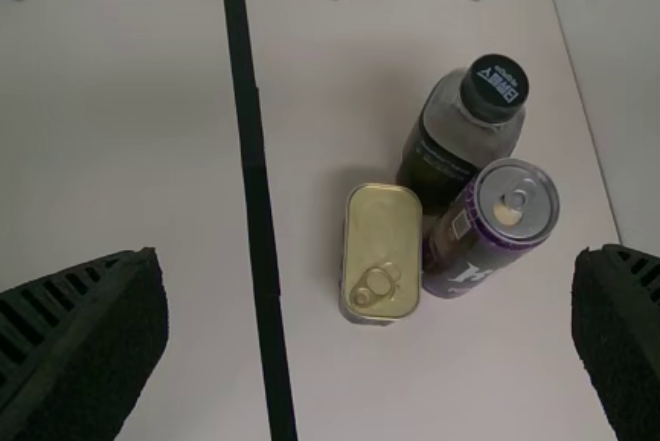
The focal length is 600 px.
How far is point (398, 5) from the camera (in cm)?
56.4
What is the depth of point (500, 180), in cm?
35.6
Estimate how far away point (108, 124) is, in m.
0.47
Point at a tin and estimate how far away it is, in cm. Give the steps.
Position in the image: (381, 252)
Opposite edges: (379, 323), (385, 184)
Size in pixels = √((385 − 379)² + (323 − 184)²) = 139 px
Actual size ≈ 10.3 cm
Distance = focal length × actual size / size in pixels = 600 × 10.3 / 139 = 44.5 cm
